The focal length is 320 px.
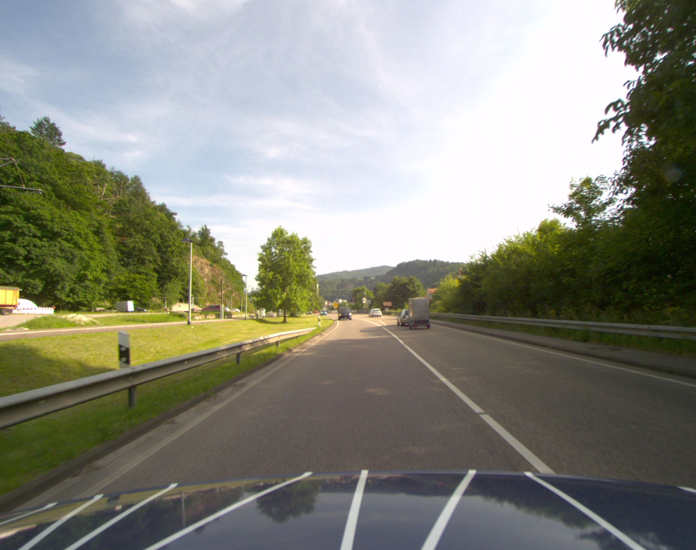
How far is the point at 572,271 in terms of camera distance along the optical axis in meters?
14.7

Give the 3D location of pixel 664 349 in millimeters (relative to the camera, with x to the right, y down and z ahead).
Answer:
(8354, 1938, 7727)

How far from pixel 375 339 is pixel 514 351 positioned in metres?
7.96

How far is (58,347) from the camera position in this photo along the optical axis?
27.2 feet

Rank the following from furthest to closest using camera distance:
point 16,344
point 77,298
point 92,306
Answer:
point 92,306, point 77,298, point 16,344

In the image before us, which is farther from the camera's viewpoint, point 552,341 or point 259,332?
point 259,332

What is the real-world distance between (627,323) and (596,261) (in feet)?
8.15

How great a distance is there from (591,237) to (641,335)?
6.13 meters

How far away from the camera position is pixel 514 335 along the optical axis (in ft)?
48.2

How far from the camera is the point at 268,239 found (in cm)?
3996

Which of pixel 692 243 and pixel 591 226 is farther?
pixel 591 226

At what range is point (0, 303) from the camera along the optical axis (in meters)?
42.7

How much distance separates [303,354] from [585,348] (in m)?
9.72

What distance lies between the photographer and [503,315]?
828 inches

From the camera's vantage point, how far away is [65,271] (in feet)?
188

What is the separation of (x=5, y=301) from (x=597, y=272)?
6197 cm

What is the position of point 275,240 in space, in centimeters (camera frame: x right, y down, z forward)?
(-908, -416, 4179)

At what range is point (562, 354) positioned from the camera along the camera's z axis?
9.40 metres

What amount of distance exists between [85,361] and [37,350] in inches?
36.7

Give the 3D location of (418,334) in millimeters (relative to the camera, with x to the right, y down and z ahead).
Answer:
(4500, 3733, 19383)

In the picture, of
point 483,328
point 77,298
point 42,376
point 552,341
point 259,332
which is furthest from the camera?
point 77,298

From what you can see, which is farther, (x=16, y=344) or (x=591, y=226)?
(x=591, y=226)

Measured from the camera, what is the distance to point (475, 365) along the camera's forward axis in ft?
27.7
